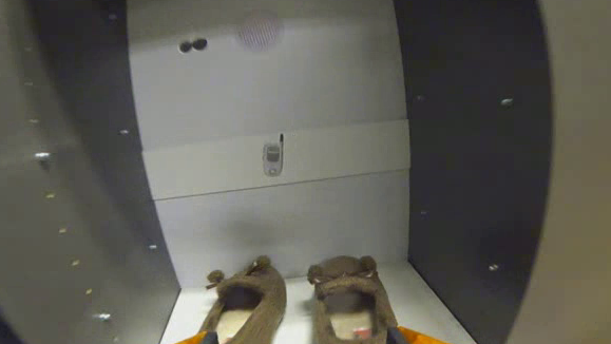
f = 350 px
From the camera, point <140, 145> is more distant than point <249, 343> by 144 millimeters.
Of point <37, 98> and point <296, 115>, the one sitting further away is point <296, 115>.
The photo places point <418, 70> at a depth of 377 millimeters.
